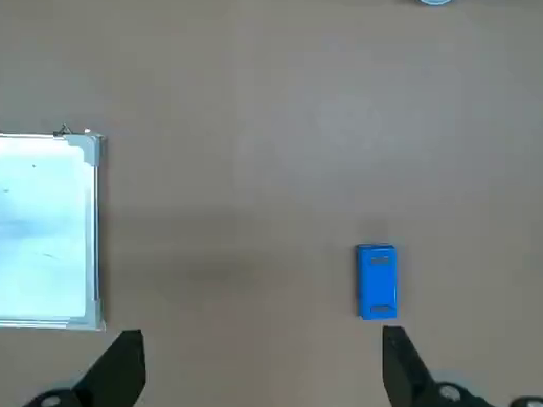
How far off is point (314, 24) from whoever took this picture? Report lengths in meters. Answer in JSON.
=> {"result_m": 0.592}
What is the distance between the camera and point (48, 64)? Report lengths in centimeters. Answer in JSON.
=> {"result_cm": 61.1}
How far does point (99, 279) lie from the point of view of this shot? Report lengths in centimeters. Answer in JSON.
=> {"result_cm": 64.0}
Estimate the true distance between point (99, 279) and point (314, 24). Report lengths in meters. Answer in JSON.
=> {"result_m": 0.508}
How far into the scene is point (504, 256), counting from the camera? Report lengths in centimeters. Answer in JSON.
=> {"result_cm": 61.6}
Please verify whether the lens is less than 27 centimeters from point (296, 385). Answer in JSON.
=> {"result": false}
